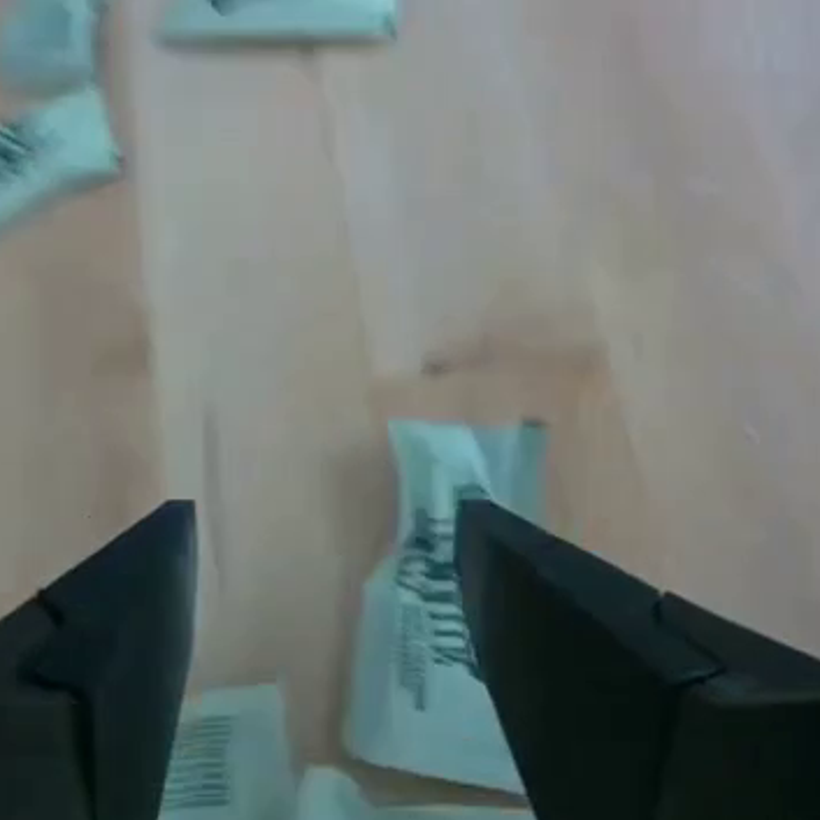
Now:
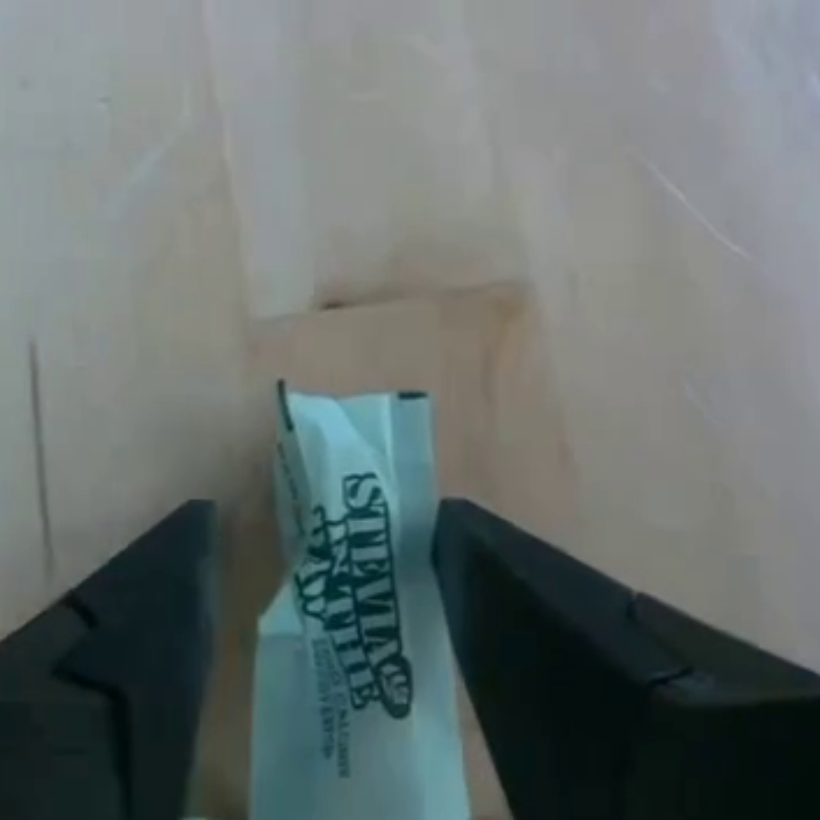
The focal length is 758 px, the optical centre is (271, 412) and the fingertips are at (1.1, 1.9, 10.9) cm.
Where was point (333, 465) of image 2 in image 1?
[442, 479]
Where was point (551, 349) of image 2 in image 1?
[622, 397]
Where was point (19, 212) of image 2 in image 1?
[204, 308]
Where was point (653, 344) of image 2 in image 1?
[713, 390]
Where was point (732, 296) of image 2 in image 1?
[782, 350]
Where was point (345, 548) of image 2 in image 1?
[449, 539]
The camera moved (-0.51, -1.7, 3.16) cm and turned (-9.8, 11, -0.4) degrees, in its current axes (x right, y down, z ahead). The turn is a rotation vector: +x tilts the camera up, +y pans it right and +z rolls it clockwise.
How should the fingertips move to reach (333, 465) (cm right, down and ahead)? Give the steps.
Match in image 1: (442, 479)
Lens distortion: small
With the camera's turn undone = (442, 479) rotated by (9.8, -11, 0.4) degrees = (293, 349)
Parallax in y = 349 - 465 = -116 px
Pixels from centre = 349 - 412 = -63 px
Depth = (focal length * move down - pixels from centre * move ahead) / parallax = (758 * (-1.7) - (-63) * 3.16) / (-116) = (-1288.6 - (-199.08)) / (-116) = -1089.52 / (-116) = 9.4 cm
Right of the camera = (x - centre x) * depth / focal length = (333 - 271) * 9.4 / 758 = 0.8 cm
Down from the camera = (y - centre y) * depth / focal length = (465 - 412) * 9.4 / 758 = 0.7 cm
From the fingertips = (right, down, depth) - fingertips = (0.8, 0.7, 9.4) - (1.1, 1.9, 10.9) = (-0.3, -1.2, -1.5) cm
Between the fingers? maybe
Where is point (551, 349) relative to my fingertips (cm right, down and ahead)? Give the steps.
Match in image 1: (622, 397)
Lens distortion: small
With the camera's turn undone = (622, 397) rotated by (9.8, -11, 0.4) degrees = (462, 272)
Parallax in x = 462 - 551 = -89 px
Pixels from centre = 462 - 271 = 191 px
Depth = (focal length * move right - pixels from centre * move ahead) / parallax = (758 * (-0.51) - 191 * 3.16) / (-89) = (-386.58 - 603.56) / (-89) = -990.14 / (-89) = 11.1 cm
Right of the camera = (x - centre x) * depth / focal length = (551 - 271) * 11.1 / 758 = 4.1 cm
Down from the camera = (y - centre y) * depth / focal length = (349 - 412) * 11.1 / 758 = -0.9 cm
From the fingertips = (right, down, depth) - fingertips = (4.1, -0.9, 11.1) - (1.1, 1.9, 10.9) = (3.0, -2.8, 0.2) cm
Between the fingers? no
